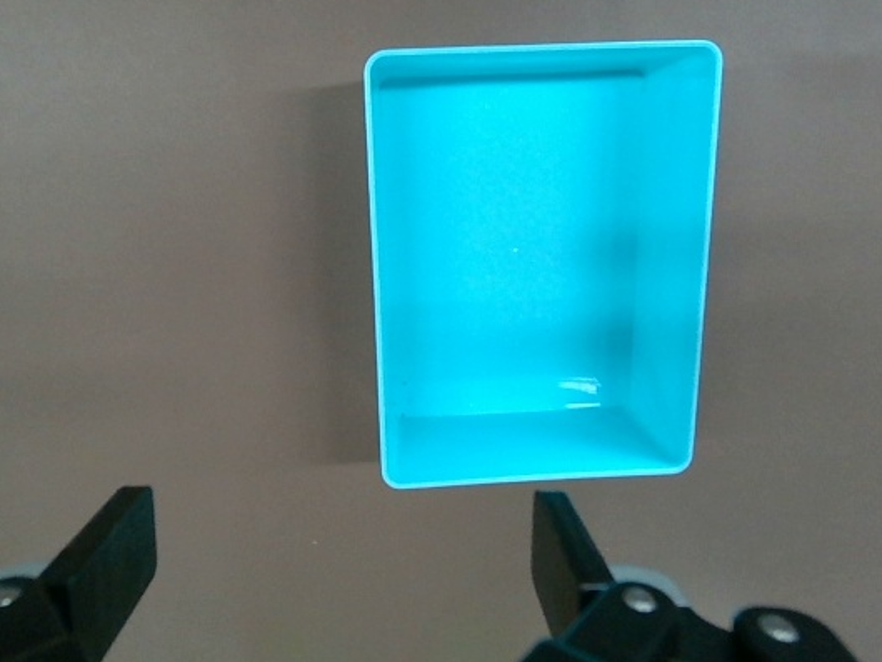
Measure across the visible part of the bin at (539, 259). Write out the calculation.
Real span ≈ 25.6 cm
Opposite edges: (374, 270), (709, 257)
Span in the image = √((709 − 374)² + (270 − 257)²) = 335 px
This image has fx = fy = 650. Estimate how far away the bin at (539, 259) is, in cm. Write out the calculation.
Depth = focal length × real span / span in the image = 650 × 25.6 / 335 = 49.7 cm
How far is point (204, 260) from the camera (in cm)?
54.2
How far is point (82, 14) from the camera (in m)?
0.497
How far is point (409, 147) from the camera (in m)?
0.526
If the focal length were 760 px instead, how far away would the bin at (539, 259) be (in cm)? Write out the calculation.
Depth = focal length × real span / span in the image = 760 × 25.6 / 335 = 58.1 cm
